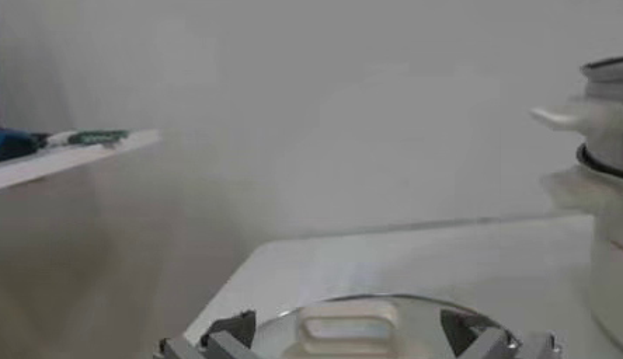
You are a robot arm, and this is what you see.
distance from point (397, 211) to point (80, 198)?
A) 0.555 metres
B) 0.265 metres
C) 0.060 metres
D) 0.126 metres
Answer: A
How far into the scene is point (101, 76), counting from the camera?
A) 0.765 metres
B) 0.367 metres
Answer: A
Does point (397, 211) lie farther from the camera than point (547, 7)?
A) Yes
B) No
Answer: A
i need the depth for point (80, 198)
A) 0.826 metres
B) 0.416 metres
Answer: A
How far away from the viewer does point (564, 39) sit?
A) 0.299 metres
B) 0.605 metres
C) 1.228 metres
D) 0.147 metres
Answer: B
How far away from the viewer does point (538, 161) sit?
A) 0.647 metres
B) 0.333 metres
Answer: A
